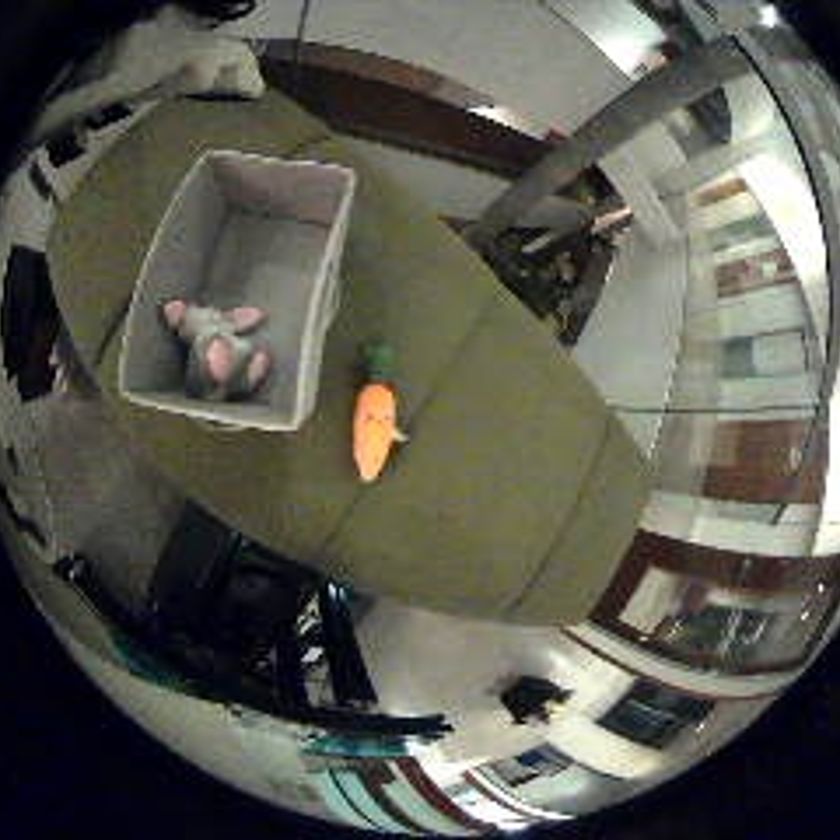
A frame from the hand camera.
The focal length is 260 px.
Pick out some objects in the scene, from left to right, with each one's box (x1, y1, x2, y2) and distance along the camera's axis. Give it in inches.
gray plush mouse: [161, 301, 273, 399], 10.6 in
orange carrot toy: [354, 343, 406, 483], 15.3 in

